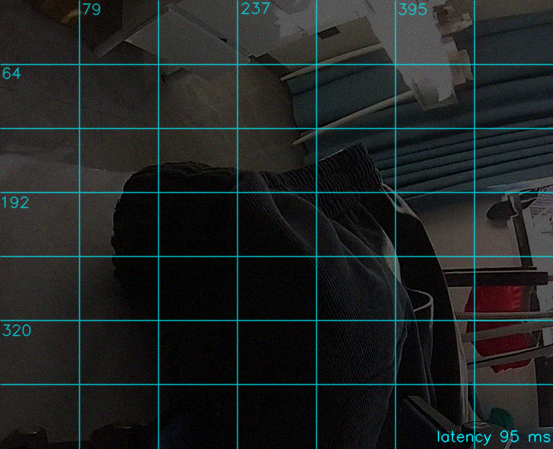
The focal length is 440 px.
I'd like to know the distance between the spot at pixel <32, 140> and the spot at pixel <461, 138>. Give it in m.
1.65
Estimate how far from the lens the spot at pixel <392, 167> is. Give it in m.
1.93
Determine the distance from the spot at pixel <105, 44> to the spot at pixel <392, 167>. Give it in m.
1.33
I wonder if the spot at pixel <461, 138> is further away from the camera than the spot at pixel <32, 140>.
yep
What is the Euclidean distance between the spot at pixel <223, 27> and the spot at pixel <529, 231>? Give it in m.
1.66
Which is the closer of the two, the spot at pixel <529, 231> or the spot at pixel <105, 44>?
spot at pixel <105, 44>
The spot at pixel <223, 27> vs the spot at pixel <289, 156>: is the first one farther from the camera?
nope
